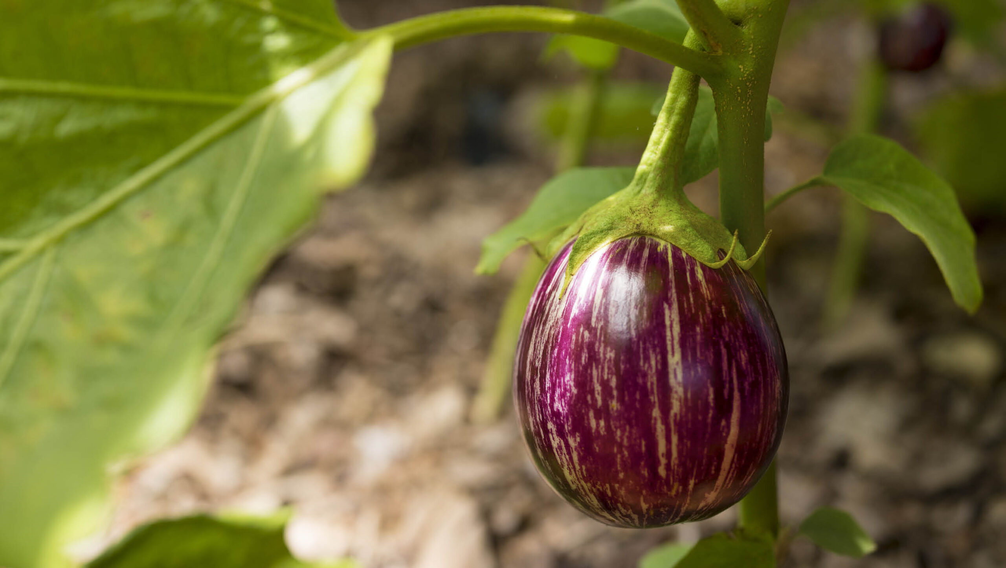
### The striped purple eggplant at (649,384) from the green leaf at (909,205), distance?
0.114 m

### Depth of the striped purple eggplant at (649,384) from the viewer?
0.300 m

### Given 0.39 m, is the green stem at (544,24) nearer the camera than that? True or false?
true

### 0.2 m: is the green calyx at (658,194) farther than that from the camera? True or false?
true

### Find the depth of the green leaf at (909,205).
0.354 m

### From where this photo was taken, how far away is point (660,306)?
0.304 m

